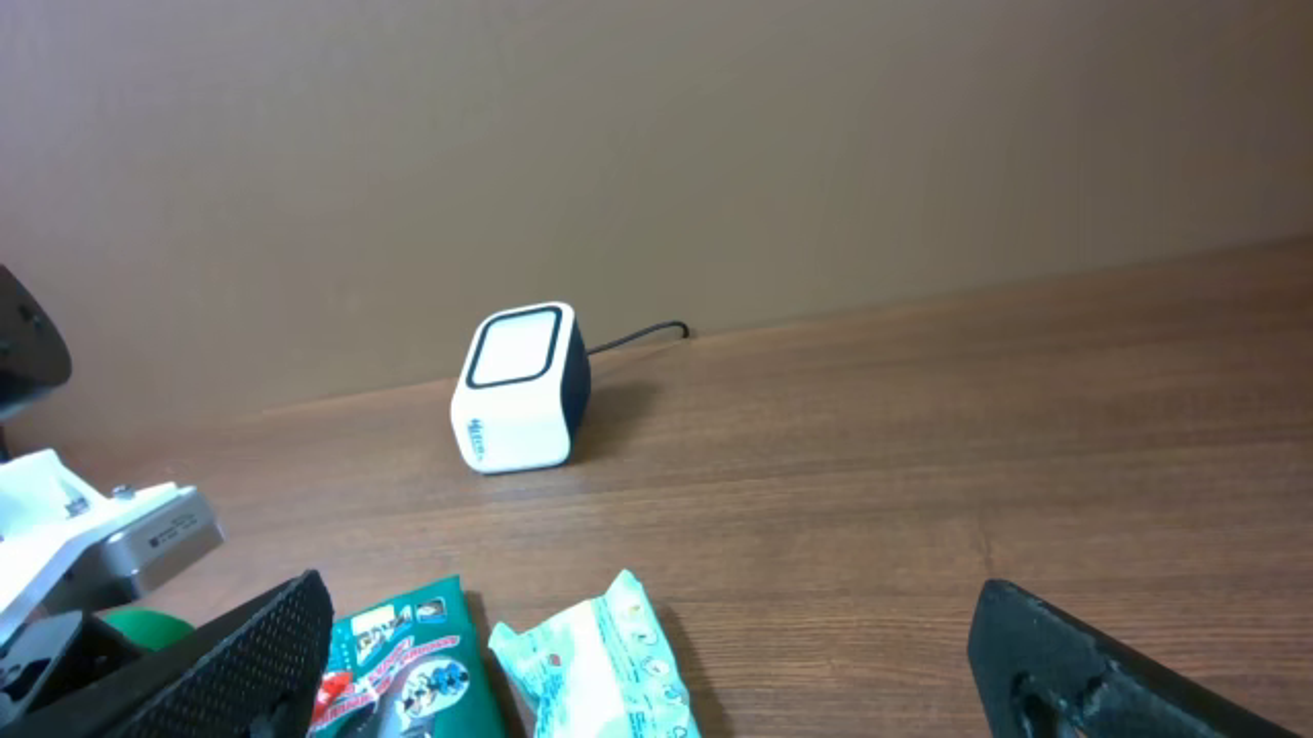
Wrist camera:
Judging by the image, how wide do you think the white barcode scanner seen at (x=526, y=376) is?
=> about 10.3 cm
